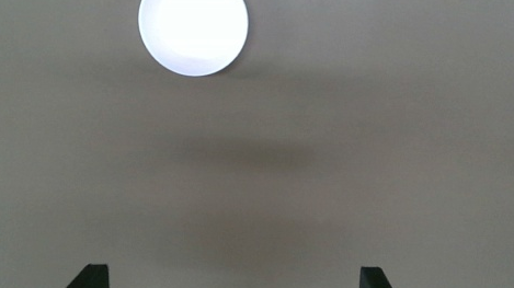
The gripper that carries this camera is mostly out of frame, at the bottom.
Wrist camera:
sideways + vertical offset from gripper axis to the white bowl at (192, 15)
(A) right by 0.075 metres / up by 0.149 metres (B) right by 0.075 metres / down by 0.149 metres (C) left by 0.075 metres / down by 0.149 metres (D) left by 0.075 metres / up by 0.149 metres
(D) left by 0.075 metres / up by 0.149 metres
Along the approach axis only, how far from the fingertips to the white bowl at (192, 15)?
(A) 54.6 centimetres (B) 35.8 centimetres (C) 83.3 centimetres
(B) 35.8 centimetres
